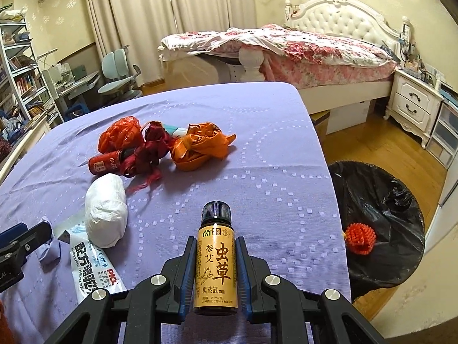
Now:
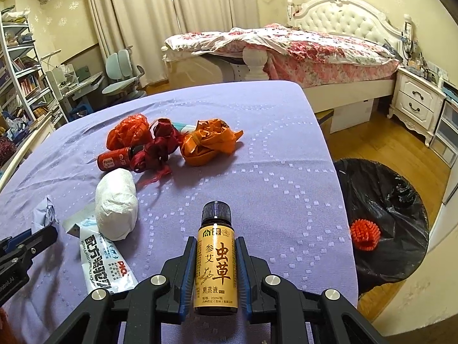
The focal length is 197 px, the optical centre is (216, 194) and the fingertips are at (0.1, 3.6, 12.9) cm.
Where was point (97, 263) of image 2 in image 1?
[87, 271]
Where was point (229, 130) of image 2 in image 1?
[221, 134]
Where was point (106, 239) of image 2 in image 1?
[95, 246]
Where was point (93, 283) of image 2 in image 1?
[83, 291]
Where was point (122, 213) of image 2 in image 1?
[111, 221]
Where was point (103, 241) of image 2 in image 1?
[92, 249]
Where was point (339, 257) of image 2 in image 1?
[332, 268]
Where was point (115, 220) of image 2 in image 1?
[104, 228]
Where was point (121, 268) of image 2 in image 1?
[111, 277]
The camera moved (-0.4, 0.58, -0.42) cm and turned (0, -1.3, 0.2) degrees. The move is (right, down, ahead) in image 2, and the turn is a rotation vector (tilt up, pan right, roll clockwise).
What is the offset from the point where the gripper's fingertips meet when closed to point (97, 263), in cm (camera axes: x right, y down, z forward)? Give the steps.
In image 1: (87, 271)
Lens distortion: too large to triangulate
Depth ≈ 12.1 cm
Right of the camera ≈ -8.9 cm
Down from the camera ≈ 5.1 cm
Offset = (right, down, depth) - fingertips = (-8.9, 5.1, 12.1) - (0.1, 3.6, 12.9) = (-9.0, 1.5, -0.8) cm
Between the fingers? no
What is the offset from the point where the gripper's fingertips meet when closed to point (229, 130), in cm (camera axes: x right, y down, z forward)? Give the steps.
In image 1: (221, 134)
Lens distortion: small
Corrected for the turn = (221, 134) rotated by (0, 1.3, -0.2) degrees = (225, 134)
Disparity in x = 225 - 229 = -4 px, too small to triangulate
Depth ≈ 18.2 cm
Right of the camera ≈ 1.2 cm
Down from the camera ≈ -6.1 cm
Offset = (right, down, depth) - fingertips = (1.2, -6.1, 18.2) - (0.1, 3.6, 12.9) = (1.1, -9.7, 5.3) cm
Between the fingers? no
